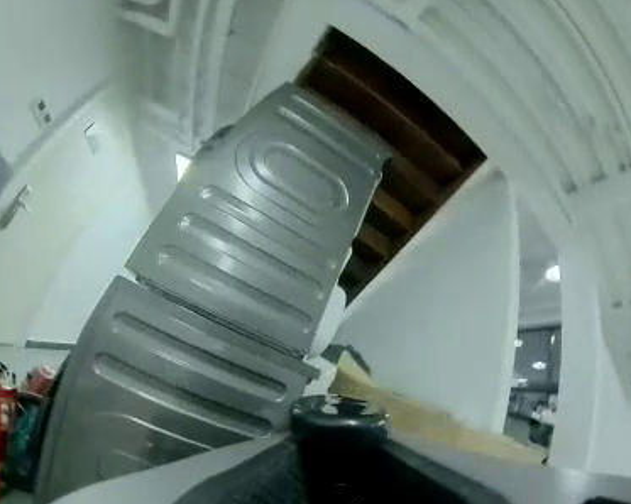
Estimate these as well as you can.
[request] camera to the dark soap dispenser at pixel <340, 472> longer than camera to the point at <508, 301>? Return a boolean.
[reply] False
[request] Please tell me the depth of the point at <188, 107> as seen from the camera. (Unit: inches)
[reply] 77 in or so.
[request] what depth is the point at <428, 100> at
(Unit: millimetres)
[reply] It's roughly 1520 mm from the lens.
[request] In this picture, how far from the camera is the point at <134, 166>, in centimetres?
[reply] 253 cm or so.
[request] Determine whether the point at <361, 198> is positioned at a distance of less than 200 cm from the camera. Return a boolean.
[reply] True
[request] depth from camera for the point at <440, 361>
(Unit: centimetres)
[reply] Close to 113 cm.
